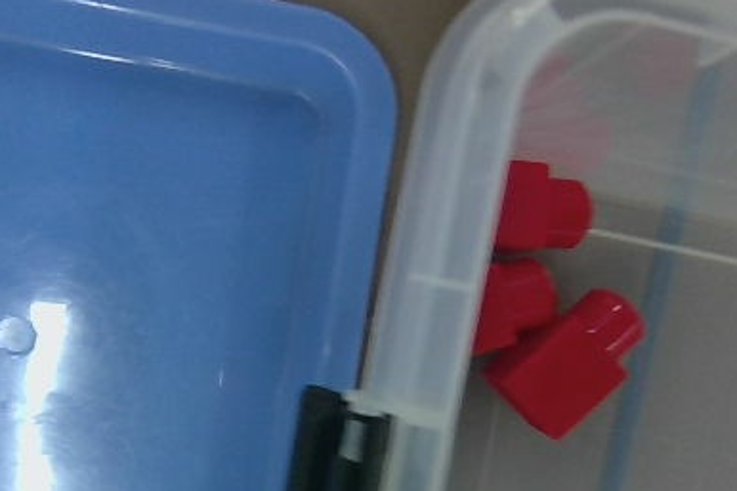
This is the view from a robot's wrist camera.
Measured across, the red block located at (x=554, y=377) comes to 35 millimeters.
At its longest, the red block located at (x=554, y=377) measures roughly 59 millimeters.
